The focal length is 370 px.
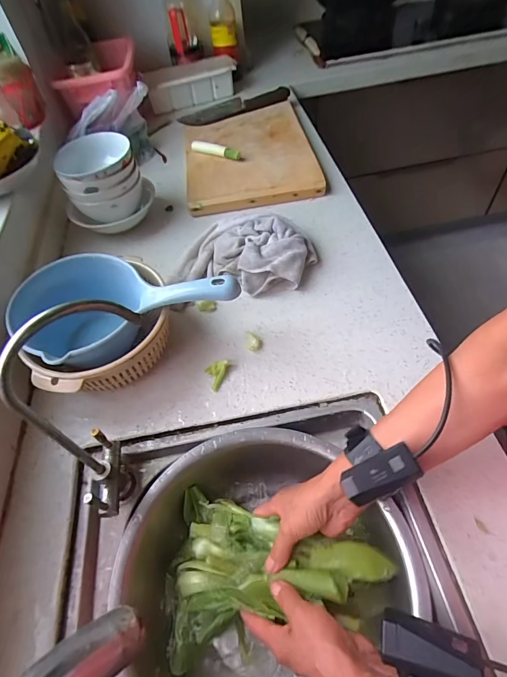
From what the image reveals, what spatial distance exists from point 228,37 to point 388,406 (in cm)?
112.0

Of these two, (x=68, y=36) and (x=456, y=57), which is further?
(x=456, y=57)

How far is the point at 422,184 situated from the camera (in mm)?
1521

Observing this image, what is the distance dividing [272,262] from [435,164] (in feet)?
4.035

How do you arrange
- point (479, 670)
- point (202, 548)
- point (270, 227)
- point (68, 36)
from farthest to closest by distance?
point (68, 36) > point (270, 227) > point (202, 548) > point (479, 670)

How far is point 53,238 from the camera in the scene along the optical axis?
79.5 cm

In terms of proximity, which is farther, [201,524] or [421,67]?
[421,67]

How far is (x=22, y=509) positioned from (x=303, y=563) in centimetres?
33.3

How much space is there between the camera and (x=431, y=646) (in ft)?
0.905

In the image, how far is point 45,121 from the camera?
30.63 inches

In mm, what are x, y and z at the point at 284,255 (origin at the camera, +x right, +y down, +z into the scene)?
(50, -134, 600)

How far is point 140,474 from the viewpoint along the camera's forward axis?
47.9 cm

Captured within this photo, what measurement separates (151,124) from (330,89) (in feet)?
1.785

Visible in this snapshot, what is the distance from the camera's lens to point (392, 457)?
0.335m

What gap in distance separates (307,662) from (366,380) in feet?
1.000

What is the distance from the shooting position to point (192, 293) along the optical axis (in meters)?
0.472

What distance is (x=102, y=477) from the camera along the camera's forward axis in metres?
0.415

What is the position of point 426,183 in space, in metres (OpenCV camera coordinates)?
(0.710, -0.635, 1.521)

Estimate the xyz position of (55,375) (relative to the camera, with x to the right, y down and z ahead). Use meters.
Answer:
(-0.240, 0.045, 0.448)

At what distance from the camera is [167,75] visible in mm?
927

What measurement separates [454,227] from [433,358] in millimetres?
1546

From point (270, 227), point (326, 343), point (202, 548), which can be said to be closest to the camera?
point (202, 548)
